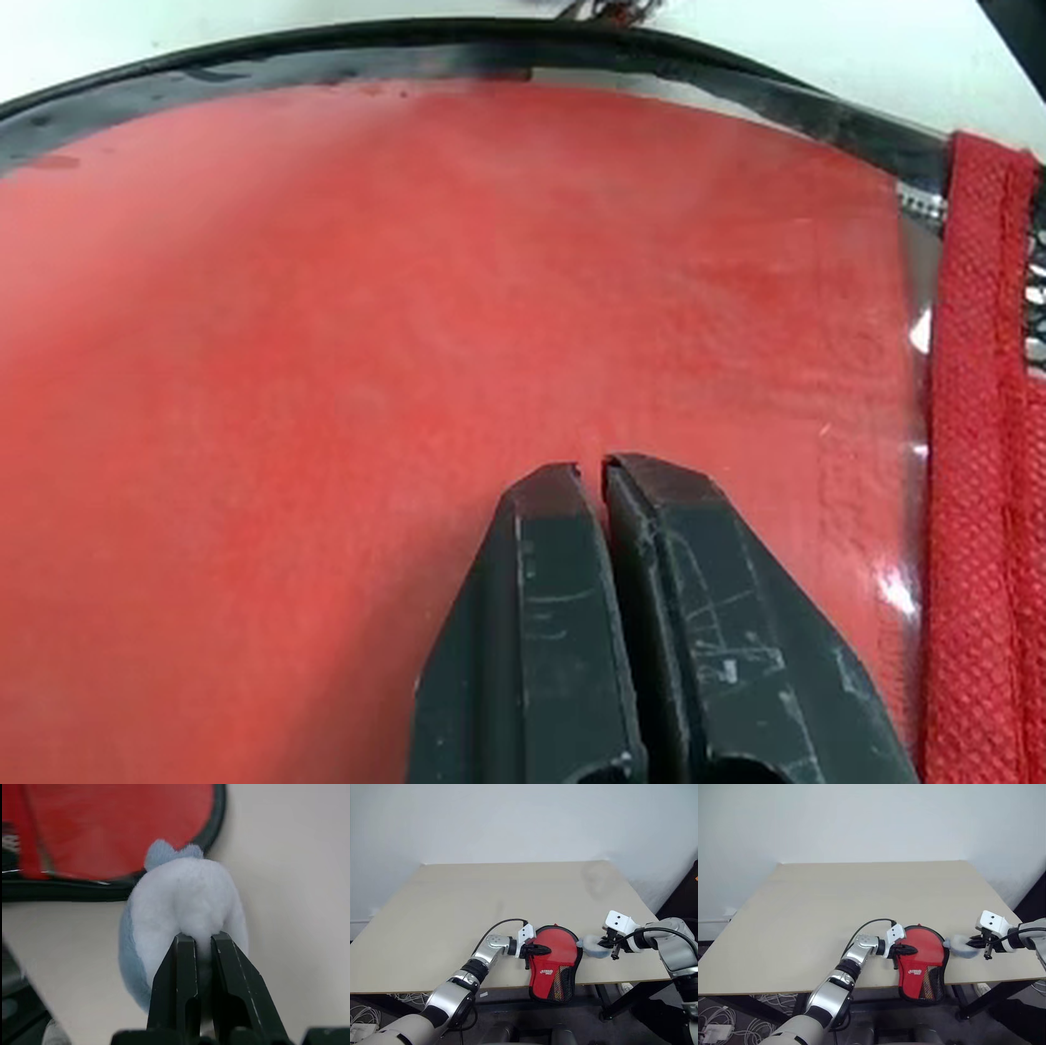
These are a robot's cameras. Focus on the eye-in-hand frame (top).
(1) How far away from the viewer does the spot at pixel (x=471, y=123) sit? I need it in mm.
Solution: Estimated at 154 millimeters.
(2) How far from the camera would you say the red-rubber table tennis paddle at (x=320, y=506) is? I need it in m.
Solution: Its depth is about 0.110 meters.
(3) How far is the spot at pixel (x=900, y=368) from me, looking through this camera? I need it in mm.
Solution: Close to 124 millimeters.
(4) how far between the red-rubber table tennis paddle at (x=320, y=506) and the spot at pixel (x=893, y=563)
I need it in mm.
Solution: Roughly 62 millimeters.
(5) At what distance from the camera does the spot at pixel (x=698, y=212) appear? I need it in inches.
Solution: It's 5.7 inches away.
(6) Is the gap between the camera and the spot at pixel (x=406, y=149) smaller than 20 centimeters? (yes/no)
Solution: Yes
